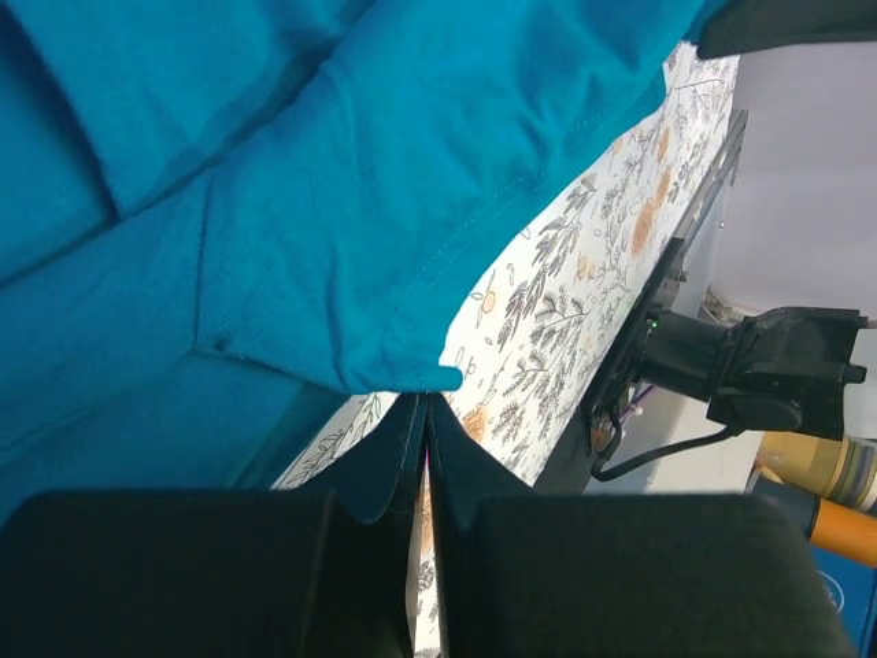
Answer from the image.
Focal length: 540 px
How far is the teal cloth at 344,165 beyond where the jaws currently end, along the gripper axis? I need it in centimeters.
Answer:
1 cm
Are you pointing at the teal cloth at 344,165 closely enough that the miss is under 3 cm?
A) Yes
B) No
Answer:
B) No
